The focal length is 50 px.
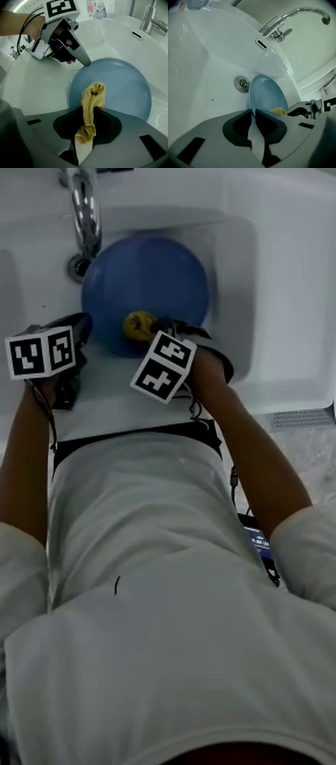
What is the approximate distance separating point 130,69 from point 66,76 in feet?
0.763

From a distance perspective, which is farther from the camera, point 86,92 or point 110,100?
point 110,100

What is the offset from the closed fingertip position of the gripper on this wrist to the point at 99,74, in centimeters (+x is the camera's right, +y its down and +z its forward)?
(4.6, -8.1, 4.2)

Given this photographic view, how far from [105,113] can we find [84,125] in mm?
64

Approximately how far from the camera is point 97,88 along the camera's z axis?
0.321 feet

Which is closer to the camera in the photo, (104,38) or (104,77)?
(104,77)

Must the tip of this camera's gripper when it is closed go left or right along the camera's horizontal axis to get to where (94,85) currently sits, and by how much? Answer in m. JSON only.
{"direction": "right", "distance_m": 0.019}

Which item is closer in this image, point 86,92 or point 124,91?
point 86,92

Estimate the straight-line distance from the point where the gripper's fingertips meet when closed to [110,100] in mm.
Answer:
72

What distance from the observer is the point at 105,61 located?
0.145 metres

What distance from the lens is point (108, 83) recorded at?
13.9cm

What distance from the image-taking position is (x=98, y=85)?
0.099 metres

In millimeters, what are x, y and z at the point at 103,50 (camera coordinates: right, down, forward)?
(93, -169, 205)

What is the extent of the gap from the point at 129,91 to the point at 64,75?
9.29 inches

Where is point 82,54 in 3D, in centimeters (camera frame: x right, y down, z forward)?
(-0.4, -6.8, 10.3)

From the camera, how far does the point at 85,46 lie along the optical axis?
231 millimetres

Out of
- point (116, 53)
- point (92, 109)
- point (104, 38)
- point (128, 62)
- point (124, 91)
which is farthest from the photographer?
point (104, 38)

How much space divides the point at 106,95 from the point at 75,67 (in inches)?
5.80

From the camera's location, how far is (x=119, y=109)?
0.111 m

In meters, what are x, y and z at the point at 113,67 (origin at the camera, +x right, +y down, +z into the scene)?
(0.099, -0.054, 0.146)

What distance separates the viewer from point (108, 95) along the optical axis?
129 millimetres

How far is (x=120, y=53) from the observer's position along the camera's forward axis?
0.530 ft

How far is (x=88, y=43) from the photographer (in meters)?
0.236

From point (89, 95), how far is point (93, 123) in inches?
2.41

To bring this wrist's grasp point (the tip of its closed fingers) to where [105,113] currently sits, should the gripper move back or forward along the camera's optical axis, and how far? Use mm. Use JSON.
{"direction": "back", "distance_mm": 45}

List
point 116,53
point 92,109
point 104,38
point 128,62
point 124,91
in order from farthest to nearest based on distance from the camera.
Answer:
point 104,38, point 116,53, point 128,62, point 124,91, point 92,109

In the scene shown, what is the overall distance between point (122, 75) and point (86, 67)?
0.122 metres
